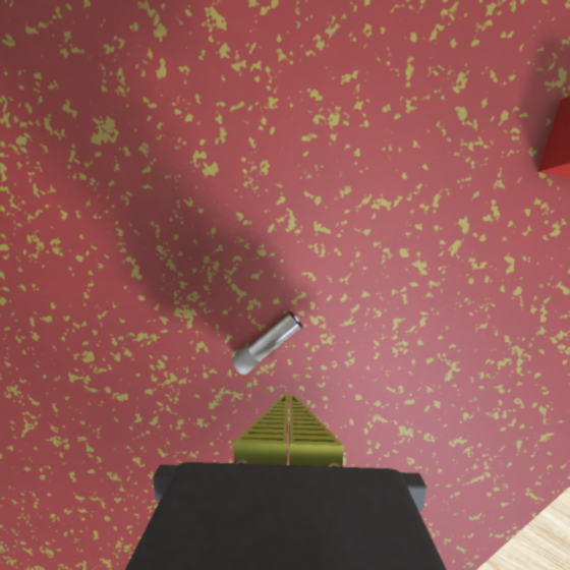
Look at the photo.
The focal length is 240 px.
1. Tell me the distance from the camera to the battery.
150mm.
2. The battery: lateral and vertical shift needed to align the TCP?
Left: 14mm, up: 31mm.
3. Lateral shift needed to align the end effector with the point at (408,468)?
Right: 91mm.
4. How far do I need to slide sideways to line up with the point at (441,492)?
Right: 117mm.
